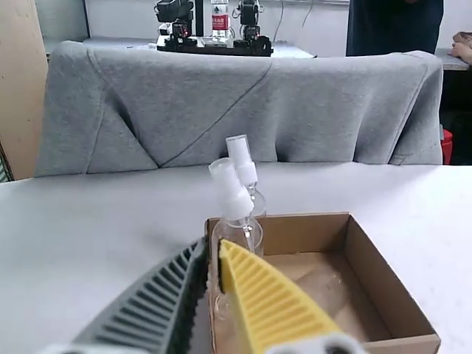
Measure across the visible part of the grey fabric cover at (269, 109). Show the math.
True size: about 49.5 cm
Opposite edges: (43, 109), (438, 109)
Apparent size = 438 - 43 = 395 px
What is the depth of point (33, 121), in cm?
102.9
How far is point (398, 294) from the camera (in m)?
0.274
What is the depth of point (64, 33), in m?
1.468
